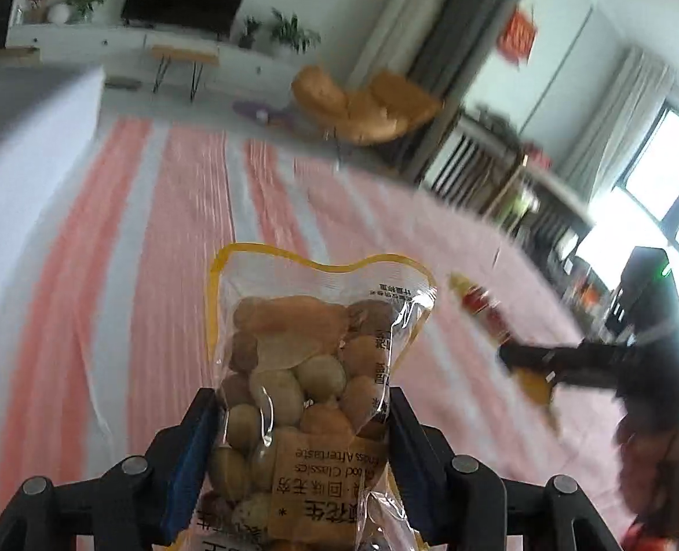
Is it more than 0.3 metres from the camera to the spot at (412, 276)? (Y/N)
N
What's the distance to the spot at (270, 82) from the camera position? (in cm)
Around 231.0 centimetres
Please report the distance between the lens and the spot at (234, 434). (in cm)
Around 9.0 centimetres
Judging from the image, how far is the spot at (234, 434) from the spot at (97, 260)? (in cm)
Around 21.7 centimetres
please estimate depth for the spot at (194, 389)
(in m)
Around 0.197 metres
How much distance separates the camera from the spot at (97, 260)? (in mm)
Around 229 millimetres
